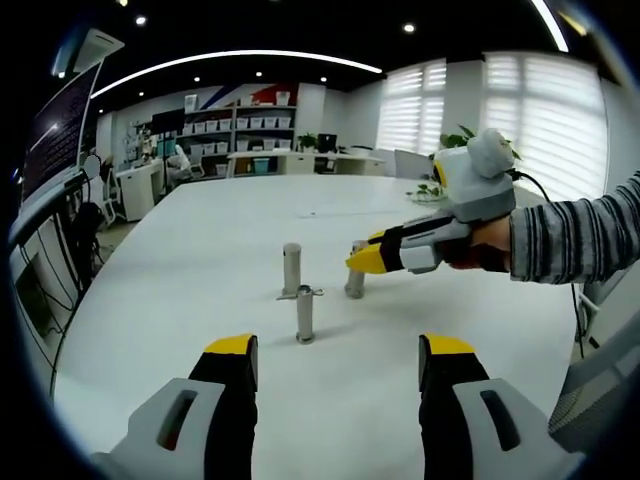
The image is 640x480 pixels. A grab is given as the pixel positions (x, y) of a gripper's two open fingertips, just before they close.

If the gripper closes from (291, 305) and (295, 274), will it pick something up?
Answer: No

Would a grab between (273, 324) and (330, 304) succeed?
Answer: Yes

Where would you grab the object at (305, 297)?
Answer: [[284, 315], [323, 315]]

